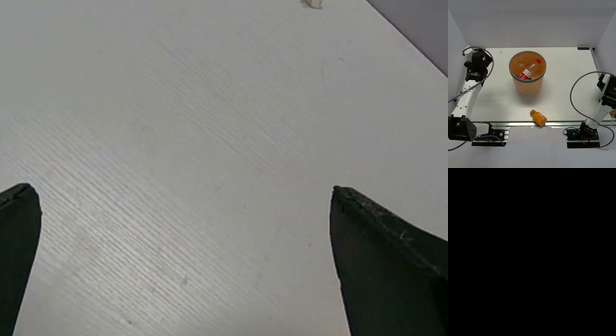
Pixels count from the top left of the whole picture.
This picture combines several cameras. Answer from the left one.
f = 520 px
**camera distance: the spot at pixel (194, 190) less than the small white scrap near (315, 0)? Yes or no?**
Yes

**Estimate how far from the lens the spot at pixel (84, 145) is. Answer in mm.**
403

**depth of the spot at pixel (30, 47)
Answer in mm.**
400

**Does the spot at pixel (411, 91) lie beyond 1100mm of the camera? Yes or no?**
No

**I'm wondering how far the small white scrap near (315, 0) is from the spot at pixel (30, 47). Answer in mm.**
285

